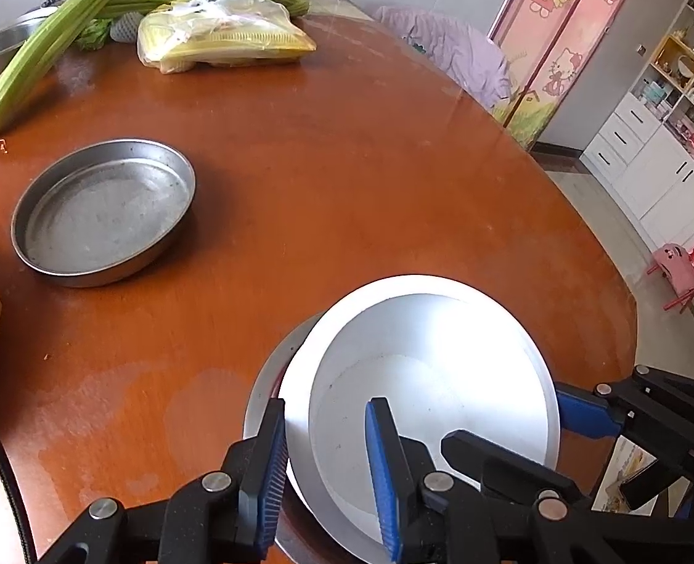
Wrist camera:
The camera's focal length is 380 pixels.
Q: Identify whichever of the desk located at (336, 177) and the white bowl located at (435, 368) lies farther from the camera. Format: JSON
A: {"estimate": "desk"}
